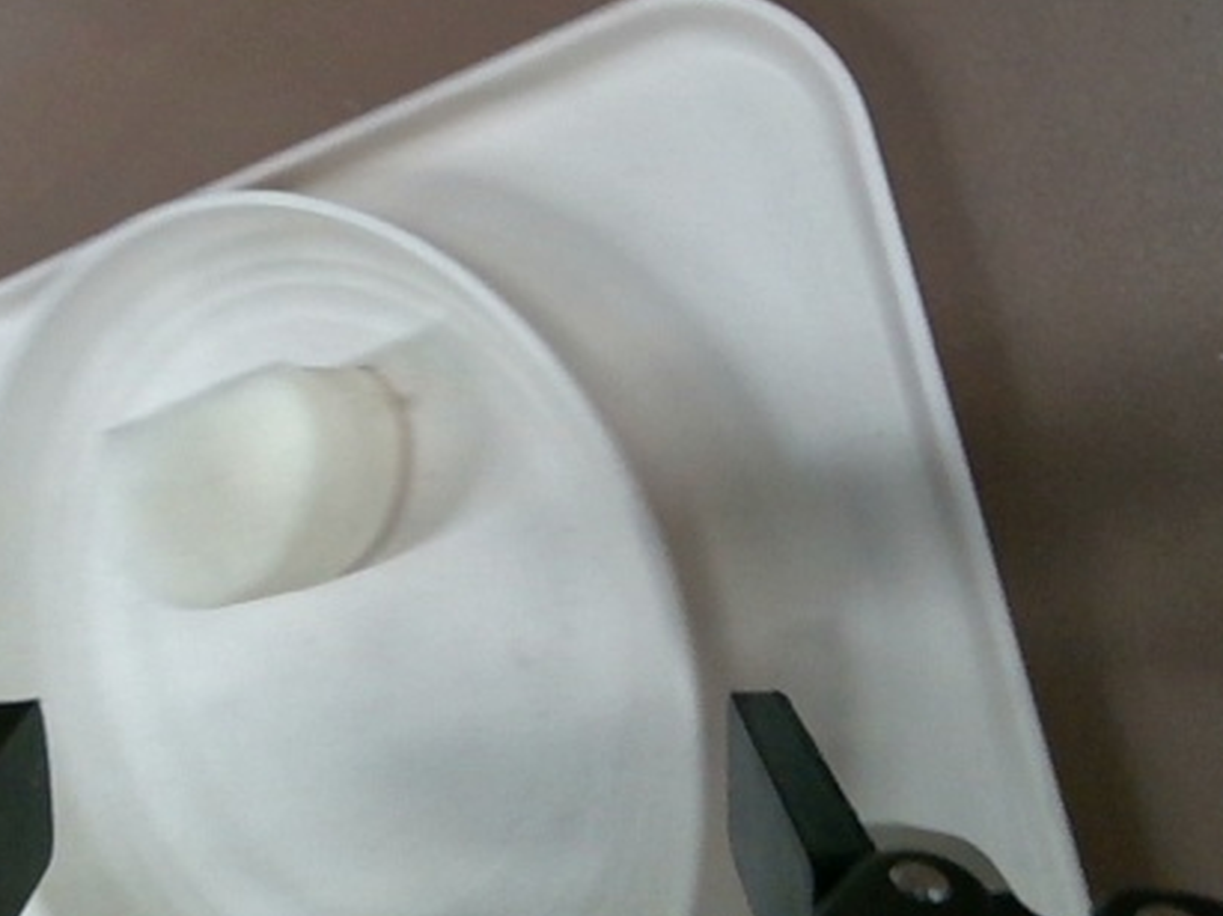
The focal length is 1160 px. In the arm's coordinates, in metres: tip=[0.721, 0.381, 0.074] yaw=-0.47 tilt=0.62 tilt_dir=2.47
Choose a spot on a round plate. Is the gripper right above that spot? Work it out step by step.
Round plate: at (519, 623)
Where the gripper would land: (620, 603)
Gap right in the picture ≈ -0.023 m
Gap up in the picture ≈ -0.007 m
Picture right, in the arm's axes = (cos(yaw), sin(yaw)) = (cos(-0.47), sin(-0.47)) = (0.892, -0.453)
Picture up, in the arm's axes = (-sin(yaw), cos(yaw)) = (0.453, 0.892)
Move = gap right × picture right + gap up × picture up = -0.023 × (0.892, -0.453) + (-0.007) × (0.453, 0.892) = (-0.024, 0.004) m
New position = tip + move = (0.721, 0.381) + (-0.024, 0.004) = (0.697, 0.385) m
Distance to move = √((-0.024)² + 0.004²) = 0.024 m
Lined up (within 0.02 m)? 0.024 ≥ 0.02, so no
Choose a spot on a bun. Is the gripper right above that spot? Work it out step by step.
Bun: at (266, 474)
Where the gripper would land: (620, 603)
Gap right in the picture ≈ -0.069 m
Gap up in the picture ≈ 0.023 m
Picture right, in the arm's axes = (cos(yaw), sin(yaw)) = (cos(-0.47), sin(-0.47)) = (0.892, -0.453)
Picture up, in the arm's axes = (-sin(yaw), cos(yaw)) = (0.453, 0.892)
Move = gap right × picture right + gap up × picture up = -0.069 × (0.892, -0.453) + 0.023 × (0.453, 0.892) = (-0.051, 0.052) m
New position = tip + move = (0.721, 0.381) + (-0.051, 0.052) = (0.670, 0.433) m
Distance to move = √((-0.051)² + 0.052²) = 0.073 m
Lined up (within 0.02 m)? 0.073 ≥ 0.02, so no
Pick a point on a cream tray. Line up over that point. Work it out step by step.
Cream tray: at (846, 266)
Where the gripper would land: (620, 603)
Gap right in the picture ≈ 0.044 m
Gap up in the picture ≈ 0.065 m
Picture right, in the arm's axes = (cos(yaw), sin(yaw)) = (cos(-0.47), sin(-0.47)) = (0.892, -0.453)
Picture up, in the arm's axes = (-sin(yaw), cos(yaw)) = (0.453, 0.892)
Move = gap right × picture right + gap up × picture up = 0.044 × (0.892, -0.453) + 0.065 × (0.453, 0.892) = (0.069, 0.038) m
New position = tip + move = (0.721, 0.381) + (0.069, 0.038) = (0.790, 0.419) m
Distance to move = √(0.069² + 0.038²) = 0.079 m
Lined up already (within 0.02 m)? 0.079 ≥ 0.02, so no
